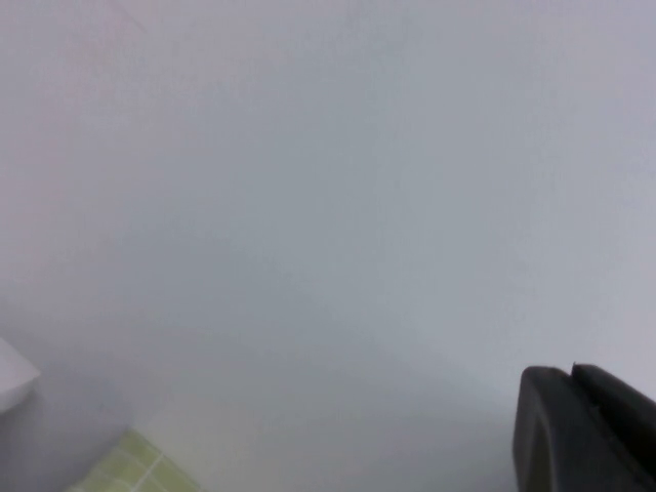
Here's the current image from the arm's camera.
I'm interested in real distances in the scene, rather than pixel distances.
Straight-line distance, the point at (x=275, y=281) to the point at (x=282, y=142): 0.13 metres.
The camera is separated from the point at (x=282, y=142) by 0.56 metres.
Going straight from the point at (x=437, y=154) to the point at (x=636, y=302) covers 0.24 metres.
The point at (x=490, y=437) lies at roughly 0.60 metres from the camera.
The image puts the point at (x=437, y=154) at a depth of 0.55 metres.
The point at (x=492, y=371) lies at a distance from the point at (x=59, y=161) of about 0.44 metres.
